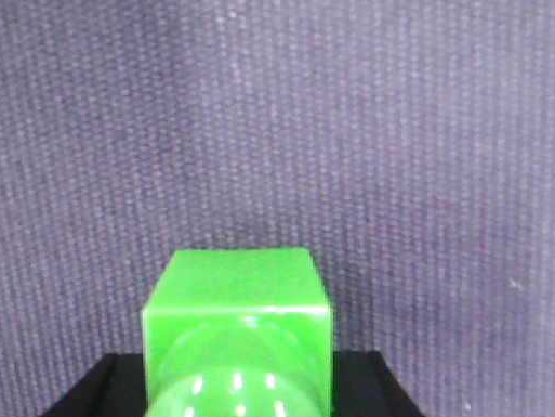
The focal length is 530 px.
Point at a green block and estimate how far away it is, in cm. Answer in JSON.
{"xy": [237, 322], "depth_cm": 8.5}
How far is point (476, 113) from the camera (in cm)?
11.7
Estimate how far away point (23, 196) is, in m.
0.133
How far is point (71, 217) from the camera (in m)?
0.133
